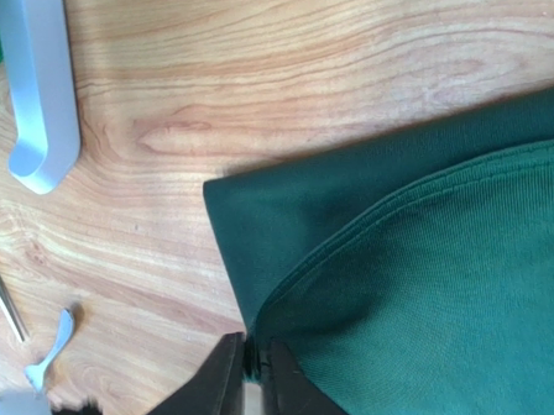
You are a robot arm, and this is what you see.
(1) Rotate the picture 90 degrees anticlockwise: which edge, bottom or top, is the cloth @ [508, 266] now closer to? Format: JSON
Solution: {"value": "top"}
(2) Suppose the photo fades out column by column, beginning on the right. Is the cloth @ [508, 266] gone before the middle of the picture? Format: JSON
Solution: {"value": "yes"}
